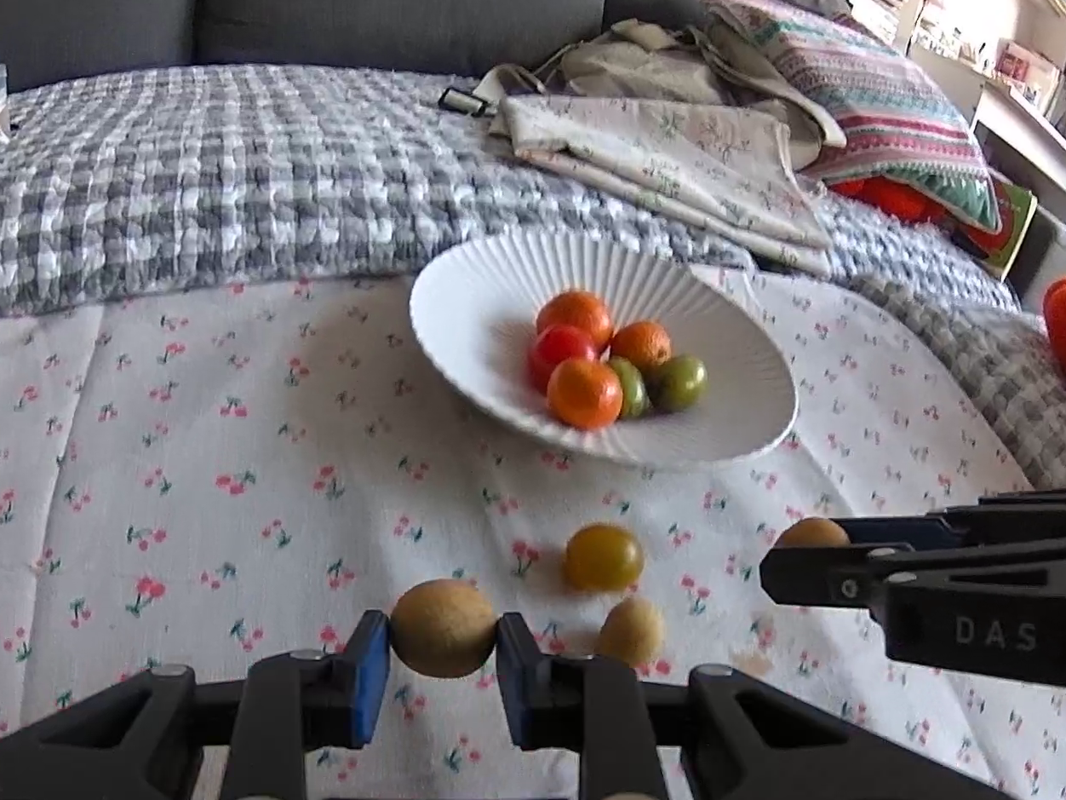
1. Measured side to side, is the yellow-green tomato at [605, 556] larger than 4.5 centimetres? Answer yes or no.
no
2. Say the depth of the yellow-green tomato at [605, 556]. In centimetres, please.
24.4 centimetres
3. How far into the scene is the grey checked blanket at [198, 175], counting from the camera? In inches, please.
14.5 inches
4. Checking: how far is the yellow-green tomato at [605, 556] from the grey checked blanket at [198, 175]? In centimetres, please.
34.9 centimetres
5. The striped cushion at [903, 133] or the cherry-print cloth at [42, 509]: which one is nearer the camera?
the cherry-print cloth
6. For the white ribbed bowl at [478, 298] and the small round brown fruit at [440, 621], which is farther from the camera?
the white ribbed bowl
